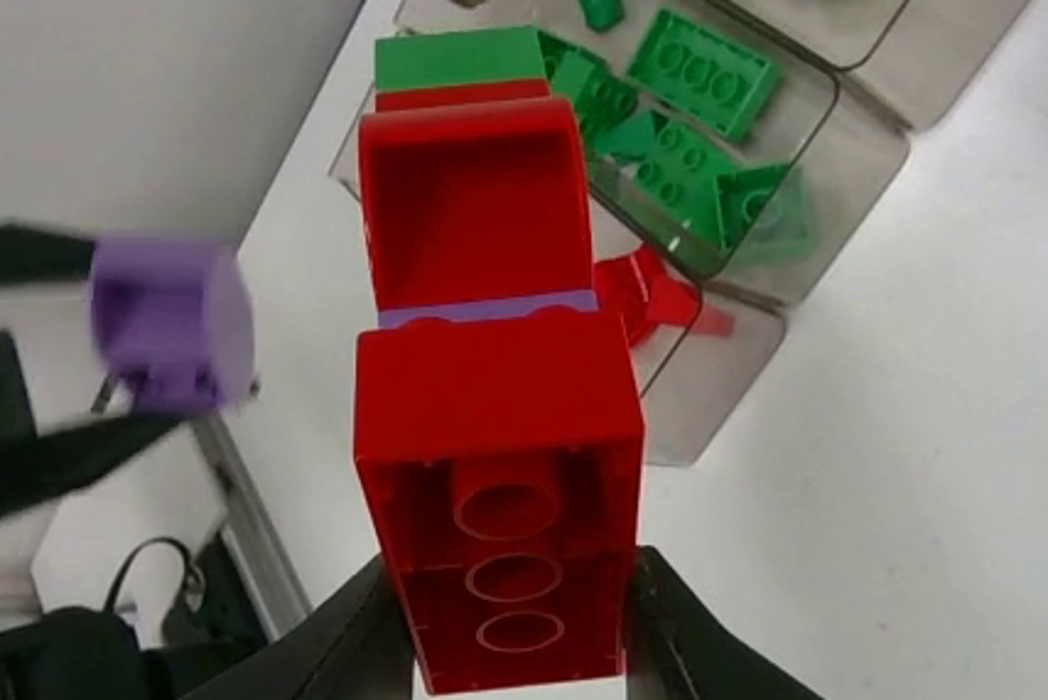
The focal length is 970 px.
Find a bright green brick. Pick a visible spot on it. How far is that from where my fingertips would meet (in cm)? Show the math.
Where the fingertips would meet: at (523, 569), depth ≈ 14.9 cm
Bright green brick: at (484, 55), depth ≈ 15.8 cm
Forward = object depth - fingertip depth = 15.8 - 14.9 = 0.9 cm
Right of the fingertips ≈ -0.7 cm
Down from the fingertips ≈ -8.3 cm
Total distance = sqrt(forward^2 + right^2 + down^2) = sqrt(0.9^2 + (-0.7)^2 + (-8.3)^2) = 8.4 cm
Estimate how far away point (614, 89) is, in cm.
41.4
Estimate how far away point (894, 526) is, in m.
0.337
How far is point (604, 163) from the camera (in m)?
0.421
